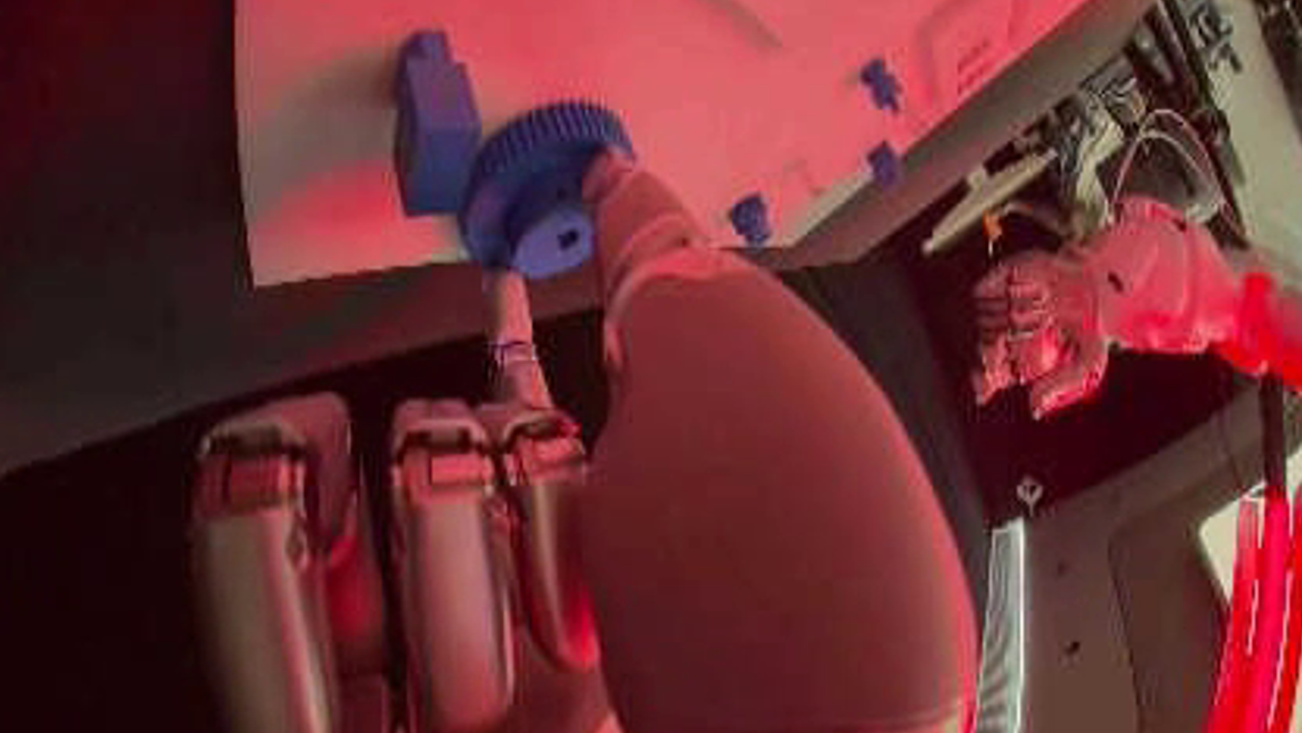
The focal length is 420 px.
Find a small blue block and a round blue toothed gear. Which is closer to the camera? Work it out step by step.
Small blue block: pixel (436, 142), depth ≈ 6.5 cm
Round blue toothed gear: pixel (524, 205), depth ≈ 11.1 cm
Comparison: 6.5 < 11.1
Closer to the camera: small blue block
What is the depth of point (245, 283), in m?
0.097
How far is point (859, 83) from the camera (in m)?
0.165
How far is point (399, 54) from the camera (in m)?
0.071
